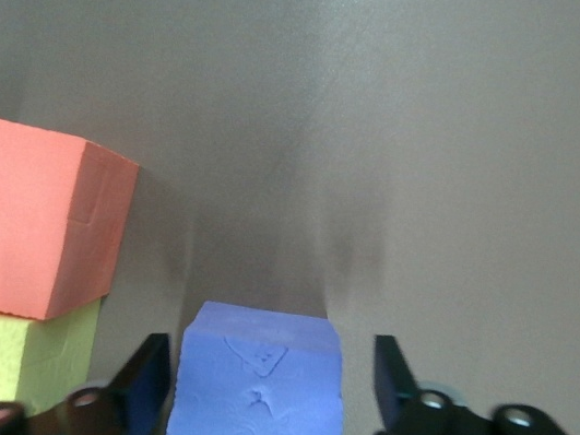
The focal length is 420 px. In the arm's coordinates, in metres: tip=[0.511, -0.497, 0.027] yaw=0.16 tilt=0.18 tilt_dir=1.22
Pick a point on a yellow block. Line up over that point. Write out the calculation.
Yellow block: pixel (11, 359)
Going straight down, the gripper lands at: (271, 365)
Gap right in the picture ~ -0.083 m
Gap up in the picture ~ 0.012 m
Picture right, in the arm's axes = (cos(yaw), sin(yaw)) = (cos(0.16), sin(0.16)) = (0.987, 0.159)
Picture up, in the arm's axes = (-sin(yaw), cos(yaw)) = (-0.159, 0.987)
Move = gap right * picture right + gap up * picture up = -0.083 * (0.987, 0.159) + 0.012 * (-0.159, 0.987) = (-0.084, -0.001) m
Target = tip + move = (0.511, -0.497) + (-0.084, -0.001) = (0.427, -0.498) m
Distance to move = sqrt((-0.084)**2 + (-0.001)**2) = 0.084 m
Already lined up (within 0.02 m)? 0.084 >= 0.02, so no
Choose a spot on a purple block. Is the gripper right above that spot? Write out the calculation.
Purple block: pixel (257, 387)
Going straight down, the gripper lands at: (271, 365)
Gap right in the picture ~ -0.005 m
Gap up in the picture ~ 0.000 m
Picture right, in the arm's axes = (cos(yaw), sin(yaw)) = (cos(0.16), sin(0.16)) = (0.987, 0.159)
Picture up, in the arm's axes = (-sin(yaw), cos(yaw)) = (-0.159, 0.987)
Move = gap right * picture right + gap up * picture up = -0.005 * (0.987, 0.159) + 0.000 * (-0.159, 0.987) = (-0.005, -0.001) m
Target = tip + move = (0.511, -0.497) + (-0.005, -0.001) = (0.506, -0.498) m
Distance to move = sqrt((-0.005)**2 + (-0.001)**2) = 0.005 m
Lined up (within 0.02 m)? 0.005 < 0.02, so yes
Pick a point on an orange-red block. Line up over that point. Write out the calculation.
Orange-red block: pixel (22, 213)
Going straight down, the gripper lands at: (271, 365)
Gap right in the picture ~ -0.081 m
Gap up in the picture ~ 0.059 m
Picture right, in the arm's axes = (cos(yaw), sin(yaw)) = (cos(0.16), sin(0.16)) = (0.987, 0.159)
Picture up, in the arm's axes = (-sin(yaw), cos(yaw)) = (-0.159, 0.987)
Move = gap right * picture right + gap up * picture up = -0.081 * (0.987, 0.159) + 0.059 * (-0.159, 0.987) = (-0.089, 0.045) m
Target = tip + move = (0.511, -0.497) + (-0.089, 0.045) = (0.422, -0.452) m
Distance to move = sqrt((-0.089)**2 + 0.045**2) = 0.100 m
Already lined up (within 0.02 m)? 0.100 >= 0.02, so no
